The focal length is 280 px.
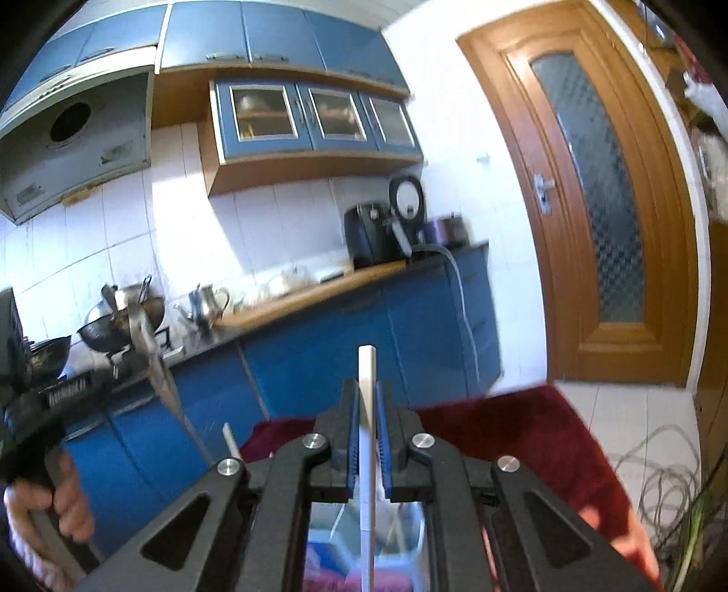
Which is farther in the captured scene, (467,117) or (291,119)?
(467,117)

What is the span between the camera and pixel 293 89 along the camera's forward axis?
863mm

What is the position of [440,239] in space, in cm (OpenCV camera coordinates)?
(35.8, -35.9, 125.5)

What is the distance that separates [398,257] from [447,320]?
33.4 centimetres

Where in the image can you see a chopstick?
(367, 409)

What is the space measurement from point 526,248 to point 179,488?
1.611 m

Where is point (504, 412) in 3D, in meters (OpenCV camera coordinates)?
(0.214, 0.148, 0.370)

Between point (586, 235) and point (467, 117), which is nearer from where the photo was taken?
point (586, 235)

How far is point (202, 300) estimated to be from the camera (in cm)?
89.7

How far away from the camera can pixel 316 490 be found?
0.216ft

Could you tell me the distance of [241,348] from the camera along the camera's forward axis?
614 millimetres

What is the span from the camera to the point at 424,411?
0.448 m

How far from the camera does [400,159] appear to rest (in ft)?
4.154

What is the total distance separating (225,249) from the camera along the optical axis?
3.407 feet

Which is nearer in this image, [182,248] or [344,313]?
[344,313]

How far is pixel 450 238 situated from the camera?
1247 mm

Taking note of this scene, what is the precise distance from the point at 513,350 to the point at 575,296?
0.497 m

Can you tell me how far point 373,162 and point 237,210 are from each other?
694 millimetres
